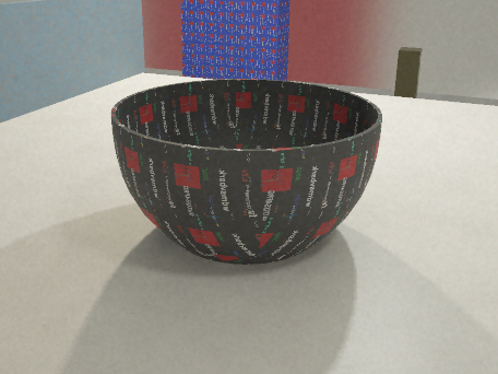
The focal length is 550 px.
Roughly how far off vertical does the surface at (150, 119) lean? 5°
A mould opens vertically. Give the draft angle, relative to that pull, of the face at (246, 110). 8°
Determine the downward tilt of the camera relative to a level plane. 23°
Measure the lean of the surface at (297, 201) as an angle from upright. 11°
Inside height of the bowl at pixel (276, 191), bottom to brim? 12.6 cm
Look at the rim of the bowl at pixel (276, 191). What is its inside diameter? 25.1 cm
